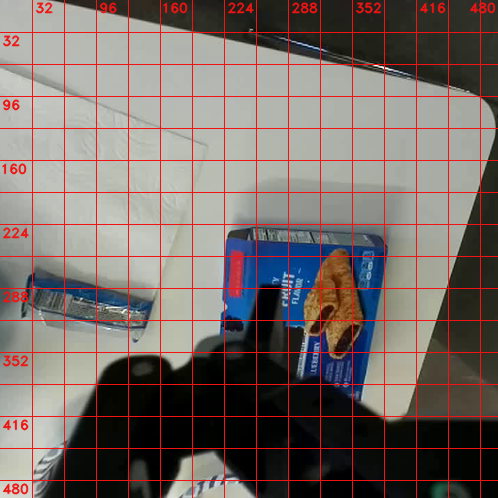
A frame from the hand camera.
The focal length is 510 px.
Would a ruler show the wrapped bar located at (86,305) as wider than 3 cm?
Yes
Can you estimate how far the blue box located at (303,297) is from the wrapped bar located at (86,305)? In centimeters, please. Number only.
22.3
